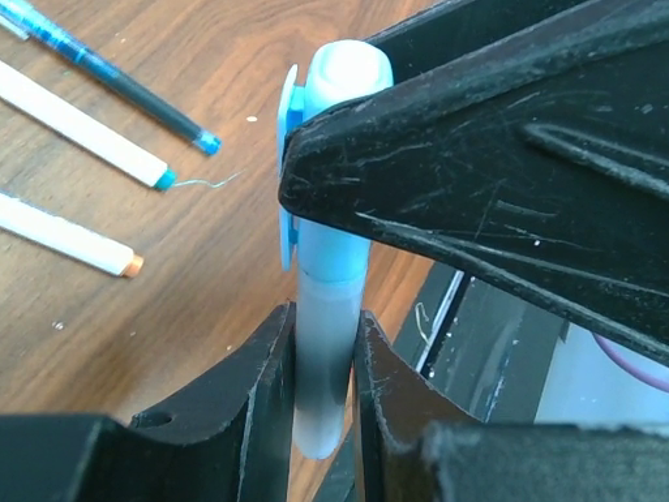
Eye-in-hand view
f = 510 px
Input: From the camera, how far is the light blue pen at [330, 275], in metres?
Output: I'd say 0.111 metres.
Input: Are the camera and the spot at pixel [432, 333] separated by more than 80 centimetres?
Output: No
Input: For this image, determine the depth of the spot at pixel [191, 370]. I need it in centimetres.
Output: 24.6 centimetres from the camera.
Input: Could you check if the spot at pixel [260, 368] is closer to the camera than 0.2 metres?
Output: Yes
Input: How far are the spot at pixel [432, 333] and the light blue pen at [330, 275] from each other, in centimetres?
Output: I get 26.2 centimetres.
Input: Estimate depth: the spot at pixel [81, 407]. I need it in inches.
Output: 8.5 inches from the camera.
